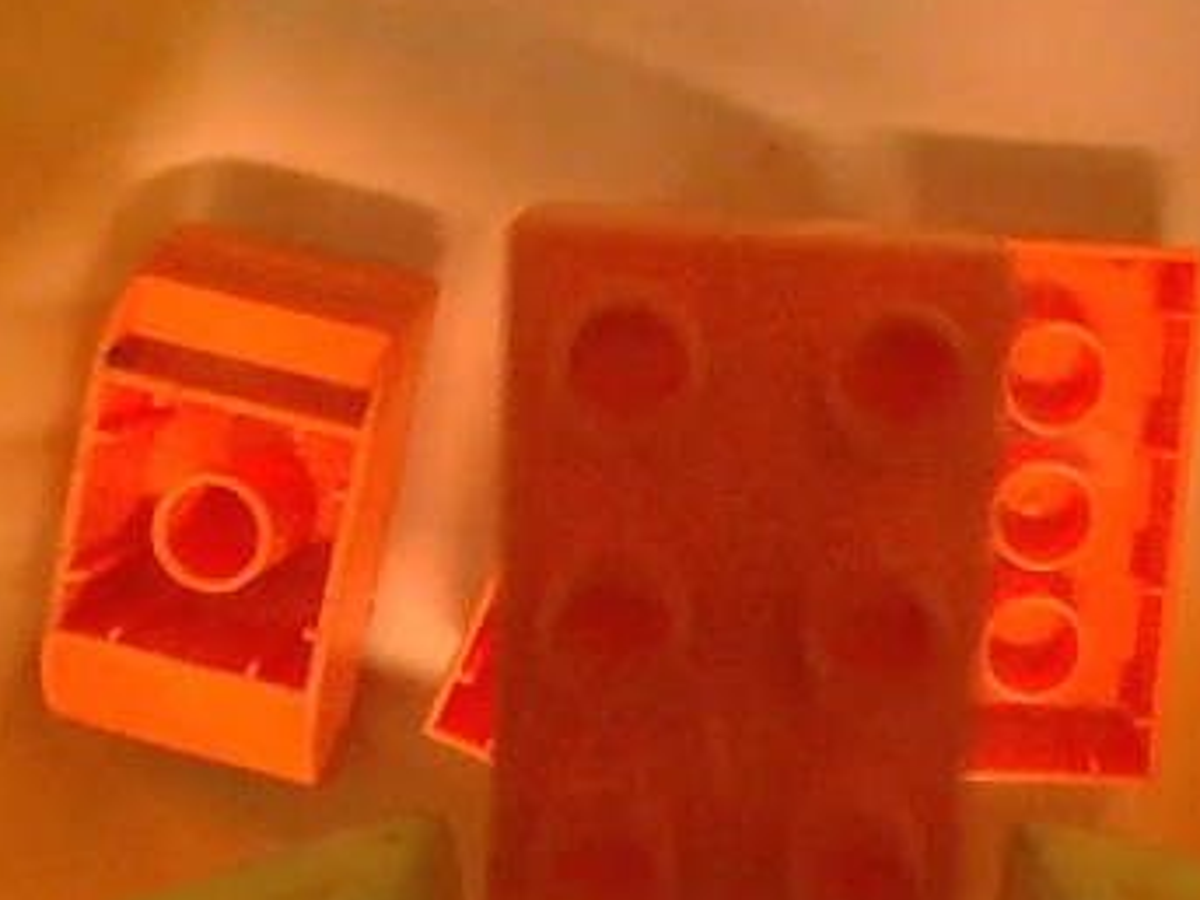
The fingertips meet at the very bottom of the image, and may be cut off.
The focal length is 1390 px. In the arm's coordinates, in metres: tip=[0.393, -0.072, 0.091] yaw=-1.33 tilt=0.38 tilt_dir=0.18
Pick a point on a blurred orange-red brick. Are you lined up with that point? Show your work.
Blurred orange-red brick: pixel (722, 586)
Where the gripper would land: (727, 887)
Gap right in the picture ≈ -0.001 m
Gap up in the picture ≈ 0.022 m
Picture right, in the arm's axes = (cos(yaw), sin(yaw)) = (cos(-1.33), sin(-1.33)) = (0.238, -0.971)
Picture up, in the arm's axes = (-sin(yaw), cos(yaw)) = (0.971, 0.238)
Move = gap right × picture right + gap up × picture up = -0.001 × (0.238, -0.971) + 0.022 × (0.971, 0.238) = (0.021, 0.006) m
Target = tip + move = (0.393, -0.072) + (0.021, 0.006) = (0.414, -0.066) m
Distance to move = √(0.021² + 0.006²) = 0.022 m
Lined up (within 0.02 m)? 0.022 ≥ 0.02, so no
